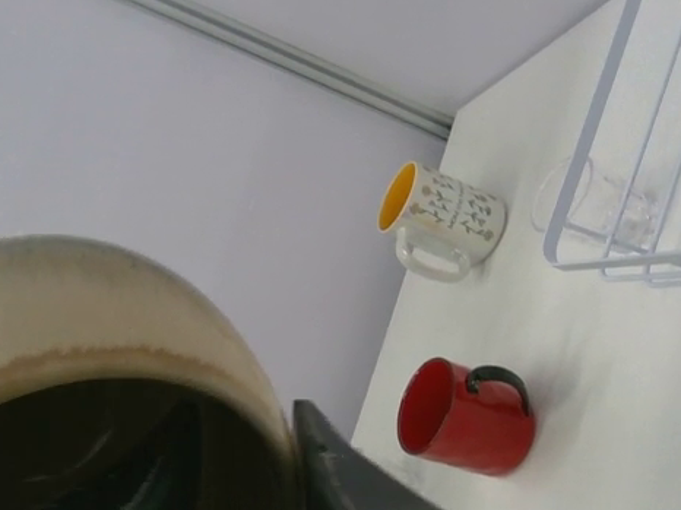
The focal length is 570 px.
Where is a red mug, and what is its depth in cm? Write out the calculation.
Location: (462, 418)
Opposite edges: (403, 397), (533, 431)
Size in pixels = √((533 − 403)² + (431 − 397)²) = 134 px
Physical size ≈ 11.5 cm
Depth = focal length × physical size ÷ size in pixels = 570 × 11.5 ÷ 134 = 48.9 cm
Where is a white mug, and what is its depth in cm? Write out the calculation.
Location: (440, 217)
Opposite edges: (383, 203), (492, 250)
Size in pixels = √((492 − 383)² + (250 − 203)²) = 119 px
Physical size ≈ 13.7 cm
Depth = focal length × physical size ÷ size in pixels = 570 × 13.7 ÷ 119 = 65.6 cm
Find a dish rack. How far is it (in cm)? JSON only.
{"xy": [671, 129], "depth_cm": 44.6}
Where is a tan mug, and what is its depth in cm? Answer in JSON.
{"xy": [8, 364], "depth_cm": 8.9}
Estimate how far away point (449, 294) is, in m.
0.713
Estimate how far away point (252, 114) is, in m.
0.891
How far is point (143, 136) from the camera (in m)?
0.862
